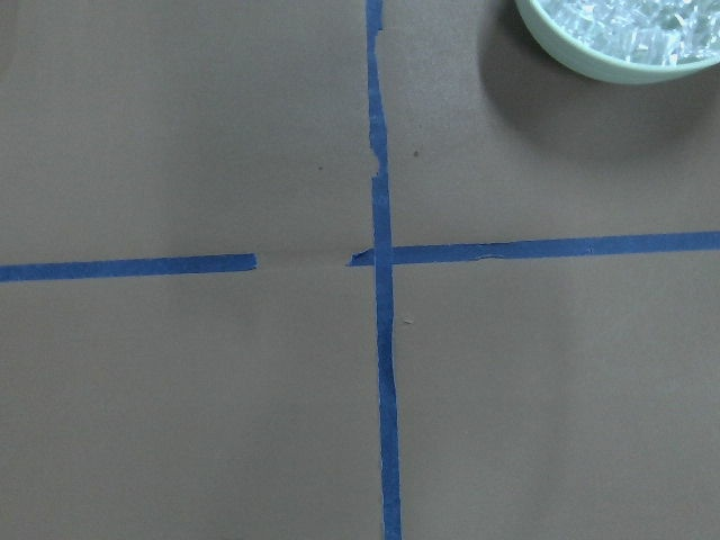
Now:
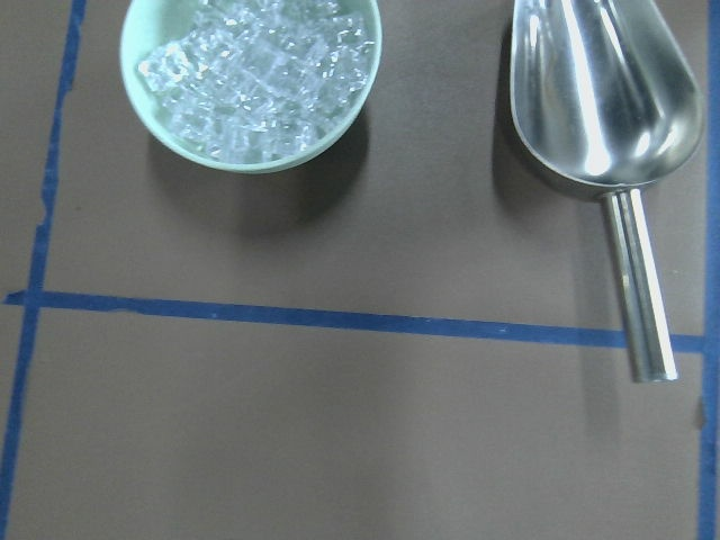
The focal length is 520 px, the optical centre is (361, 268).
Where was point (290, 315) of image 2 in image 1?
[675, 240]
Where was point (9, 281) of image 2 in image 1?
[351, 241]
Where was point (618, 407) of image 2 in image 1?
out of view
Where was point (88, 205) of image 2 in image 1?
[426, 149]
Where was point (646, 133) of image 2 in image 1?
out of view
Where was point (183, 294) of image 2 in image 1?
[551, 231]
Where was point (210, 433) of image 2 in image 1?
[609, 377]
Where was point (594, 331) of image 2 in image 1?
out of view
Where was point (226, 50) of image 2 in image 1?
out of view
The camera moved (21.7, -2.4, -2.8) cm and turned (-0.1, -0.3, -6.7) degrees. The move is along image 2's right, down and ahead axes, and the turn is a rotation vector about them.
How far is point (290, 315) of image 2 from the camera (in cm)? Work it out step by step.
Match in image 1: (675, 240)
Lens distortion: small
Without the rotation = (675, 240) rotated by (0.1, 0.3, 6.7) degrees = (680, 276)
Shift in x = 680 − 290 = 390 px
Pixels from centre = 680 − 361 = 319 px
Depth = (focal length × move right − pixels from centre × move ahead) ÷ shift = (520 × 21.7 − 319 × (-2.8)) ÷ 390 = (11284 − (-893.2)) ÷ 390 = 12177.2 ÷ 390 = 31.2 cm
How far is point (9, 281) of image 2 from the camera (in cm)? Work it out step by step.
Match in image 1: (351, 241)
Lens distortion: small
Without the rotation = (351, 241) rotated by (0.1, 0.3, 6.7) degrees = (357, 239)
Shift in x = 357 − 9 = 348 px
Pixels from centre = 357 − 361 = -4 px
Depth = (focal length × move right − pixels from centre × move ahead) ÷ shift = (520 × 21.7 − (-4) × (-2.8)) ÷ 348 = (11284 − 11.2) ÷ 348 = 11272.8 ÷ 348 = 32.4 cm
